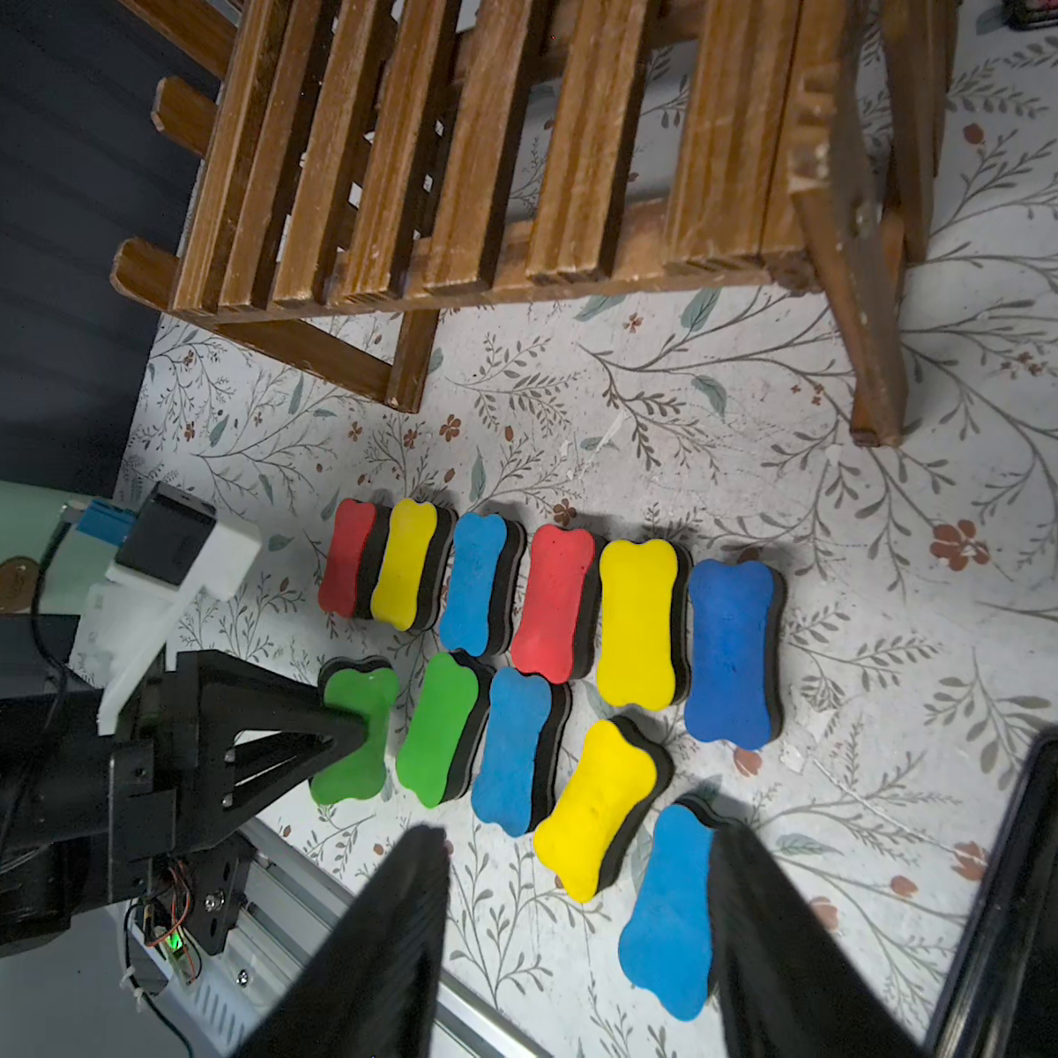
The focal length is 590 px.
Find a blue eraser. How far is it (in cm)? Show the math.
Pixel: (735, 597)
Opposite edges: (693, 654), (775, 656)
Apparent size = sqrt((775 - 693)^2 + (656 - 654)^2) = 82 px
True size ≈ 3.3 cm
Depth = focal length * true size / apparent size = 590 * 3.3 / 82 = 23.7 cm
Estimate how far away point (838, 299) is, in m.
0.139
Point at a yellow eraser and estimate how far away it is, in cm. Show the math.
Pixel: (623, 773)
Opposite edges: (560, 879), (641, 734)
Apparent size = sqrt((641 - 560)^2 + (879 - 734)^2) = 166 px
True size ≈ 7.1 cm
Depth = focal length * true size / apparent size = 590 * 7.1 / 166 = 25.2 cm
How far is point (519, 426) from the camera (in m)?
0.353
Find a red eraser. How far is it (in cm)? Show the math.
Pixel: (559, 604)
Opposite edges: (524, 597), (596, 612)
Apparent size = sqrt((596 - 524)^2 + (612 - 597)^2) = 74 px
True size ≈ 3.9 cm
Depth = focal length * true size / apparent size = 590 * 3.9 / 74 = 31.1 cm
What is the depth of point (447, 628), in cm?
32.8
